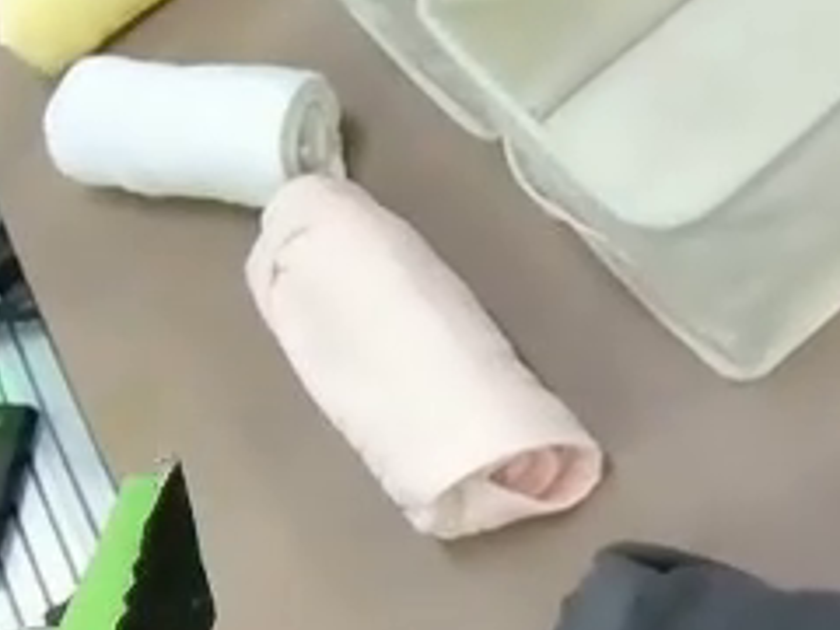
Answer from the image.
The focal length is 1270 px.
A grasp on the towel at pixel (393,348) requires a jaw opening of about 9.1 cm.
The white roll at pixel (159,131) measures 7.9 cm across.
